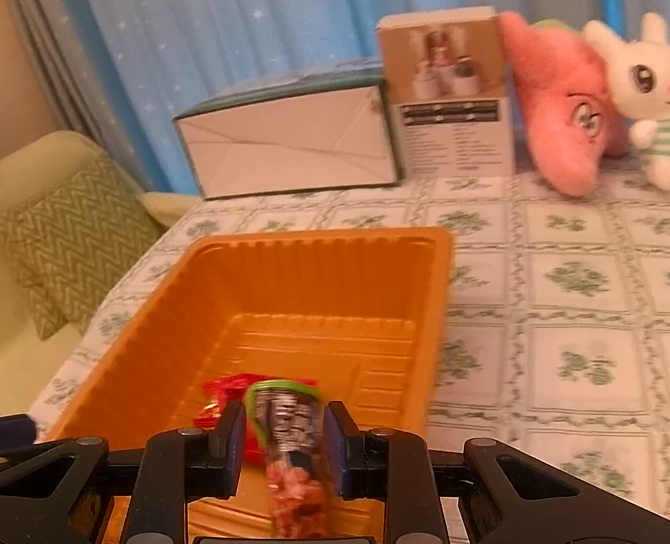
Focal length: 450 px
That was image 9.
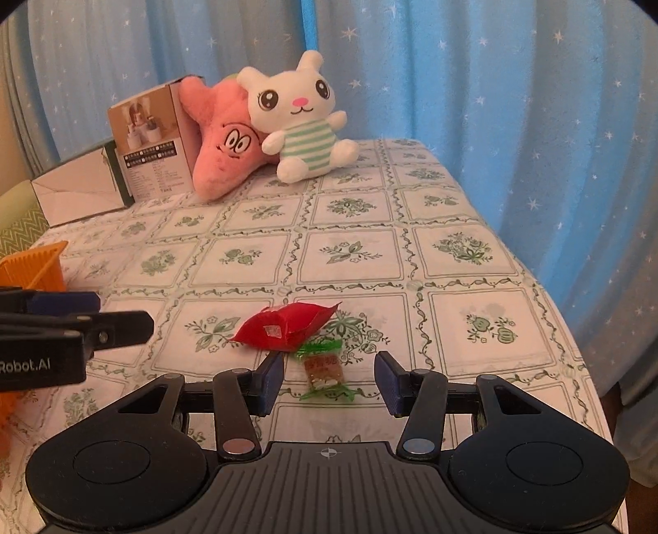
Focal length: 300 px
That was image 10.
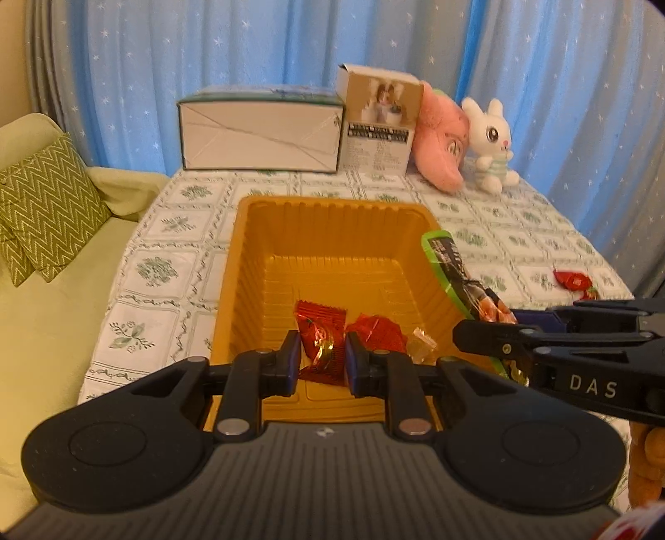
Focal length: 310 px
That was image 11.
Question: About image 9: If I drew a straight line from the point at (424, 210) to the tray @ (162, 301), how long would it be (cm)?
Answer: 27.5

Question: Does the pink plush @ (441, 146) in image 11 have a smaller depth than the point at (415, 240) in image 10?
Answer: no

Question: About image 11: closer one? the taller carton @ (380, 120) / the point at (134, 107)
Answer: taller carton @ (380, 120)

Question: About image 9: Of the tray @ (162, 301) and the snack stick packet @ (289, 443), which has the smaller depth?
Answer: snack stick packet

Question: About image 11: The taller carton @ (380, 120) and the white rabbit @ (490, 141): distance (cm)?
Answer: 21.7

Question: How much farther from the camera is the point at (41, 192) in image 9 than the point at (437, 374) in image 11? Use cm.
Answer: 96.6

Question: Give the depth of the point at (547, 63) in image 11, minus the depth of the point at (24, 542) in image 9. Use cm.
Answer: 50.7

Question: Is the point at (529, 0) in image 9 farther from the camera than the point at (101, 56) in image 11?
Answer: no

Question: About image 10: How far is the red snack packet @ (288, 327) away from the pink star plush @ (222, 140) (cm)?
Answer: 33.5

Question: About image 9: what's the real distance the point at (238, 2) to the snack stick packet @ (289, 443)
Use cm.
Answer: 89.8

